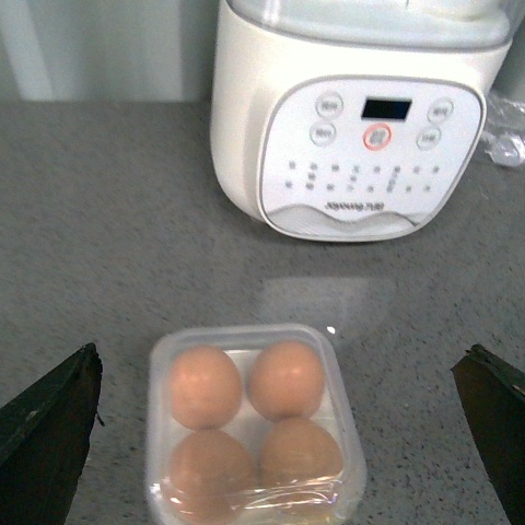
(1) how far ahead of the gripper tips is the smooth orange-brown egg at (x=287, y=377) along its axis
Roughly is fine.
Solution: ~0.09 m
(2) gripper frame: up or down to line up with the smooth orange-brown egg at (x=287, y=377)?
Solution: down
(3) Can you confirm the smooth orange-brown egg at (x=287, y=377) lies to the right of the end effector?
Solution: yep
